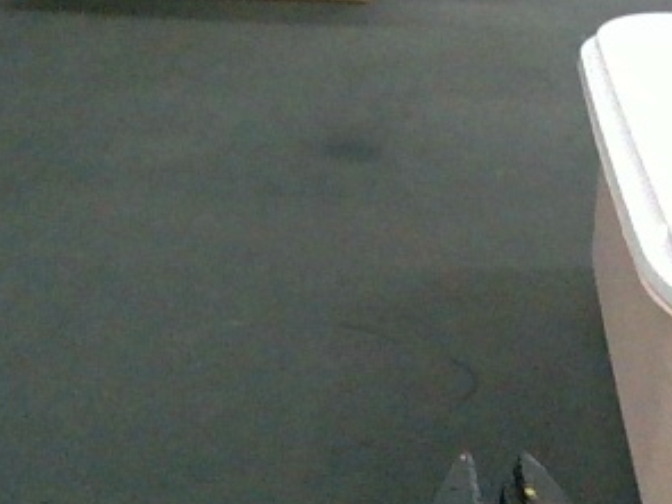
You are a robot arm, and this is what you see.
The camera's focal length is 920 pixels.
Q: distance between point (593, 416) and point (19, 35)? In inches, please. A rough figure will do. Answer: Somewhere around 34 inches.
Find the distance between point (593, 416) and the camera. In inches, please. A rough figure will do. Answer: Looks like 18 inches.
Does point (157, 225) sit beyond the 59 inches mark from the camera? Return a boolean. Answer: False
Depth check: which is nearer the camera, point (19, 35) or point (35, 373)? Answer: Point (35, 373) is in front.
How far away from the viewer does point (280, 28) sit? In inches, please. A rough figure will do. Answer: Depth: 43 inches.
Please tell me whether point (91, 19) or point (477, 182) is farther from the camera. Answer: Probably point (91, 19).
Give the 3D distance separating point (477, 182) and point (157, 225). In inches, please. A rough figure will do. Answer: Estimated: 10 inches.
If you stretched a string from point (280, 28) straight to point (35, 373), how long would it be? In inches, please. A rough figure will do. Answer: Approximately 27 inches.
